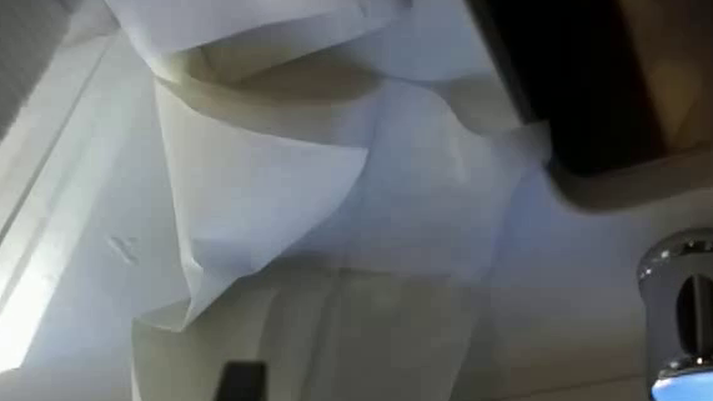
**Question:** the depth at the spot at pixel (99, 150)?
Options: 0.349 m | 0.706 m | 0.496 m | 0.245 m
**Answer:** 0.349 m

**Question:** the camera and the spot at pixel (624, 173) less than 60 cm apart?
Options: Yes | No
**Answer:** Yes

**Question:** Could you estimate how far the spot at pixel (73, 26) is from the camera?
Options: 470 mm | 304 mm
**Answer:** 304 mm

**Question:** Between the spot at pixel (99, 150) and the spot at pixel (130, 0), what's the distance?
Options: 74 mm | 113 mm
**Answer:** 74 mm

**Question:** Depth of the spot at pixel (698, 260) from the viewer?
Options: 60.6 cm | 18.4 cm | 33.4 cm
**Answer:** 33.4 cm

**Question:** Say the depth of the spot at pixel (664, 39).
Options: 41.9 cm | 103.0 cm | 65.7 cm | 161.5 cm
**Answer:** 41.9 cm

